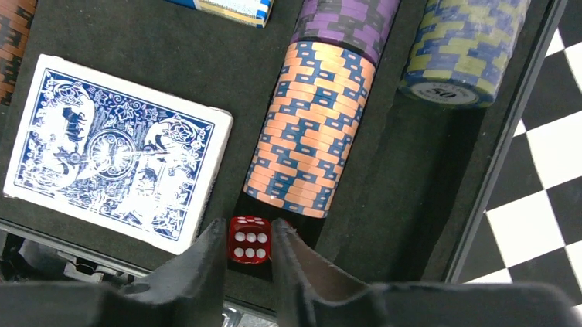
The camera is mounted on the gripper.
- 5 centimetres of clearance, enough for the blue card deck located at (118, 148)? (yes/no)
- No.
- Next, the distance between the red die located at (248, 245) and the blue card deck located at (118, 148).
- 7.2 centimetres.
